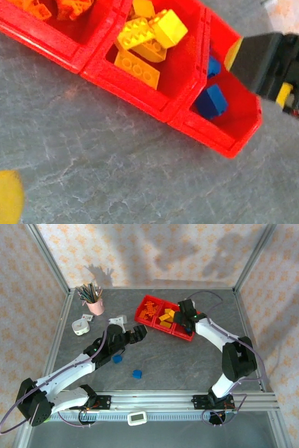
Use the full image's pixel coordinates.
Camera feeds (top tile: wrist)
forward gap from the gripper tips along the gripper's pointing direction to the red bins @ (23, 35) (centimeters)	19.9
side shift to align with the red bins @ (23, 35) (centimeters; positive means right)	-13.7
